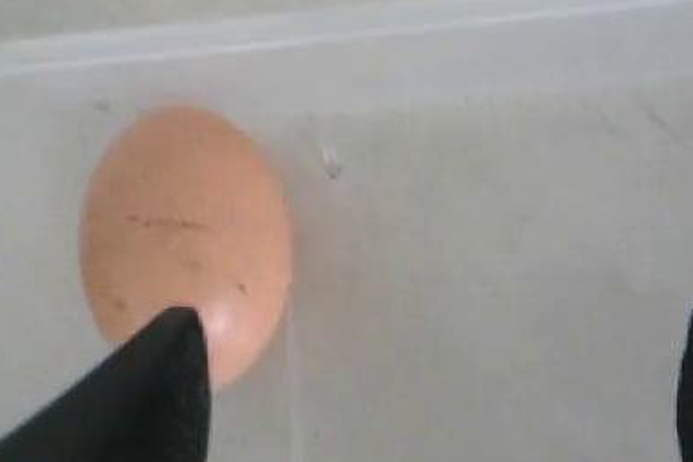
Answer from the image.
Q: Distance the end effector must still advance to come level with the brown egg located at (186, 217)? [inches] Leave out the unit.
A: 2.1
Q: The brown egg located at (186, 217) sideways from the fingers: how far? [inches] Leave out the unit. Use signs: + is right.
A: -1.9
